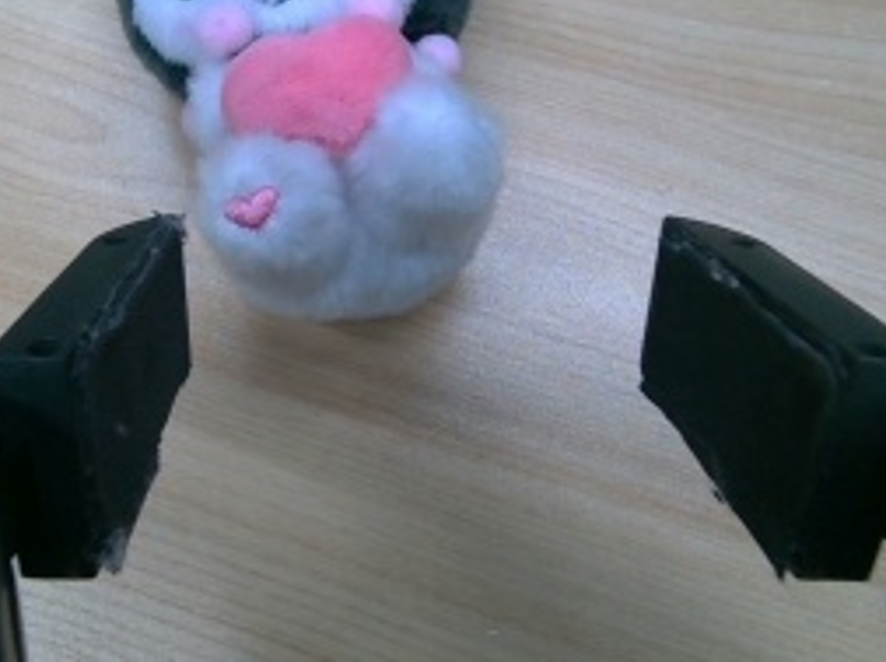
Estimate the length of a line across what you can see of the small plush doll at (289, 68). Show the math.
True size ≈ 5.7 cm
Edge pixels: (158, 79), (458, 55)
Apparent size = √((458 − 158)² + (79 − 55)²) = 301 px
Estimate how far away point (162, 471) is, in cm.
14.5
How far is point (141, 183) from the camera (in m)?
0.169
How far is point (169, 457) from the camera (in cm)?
14.6
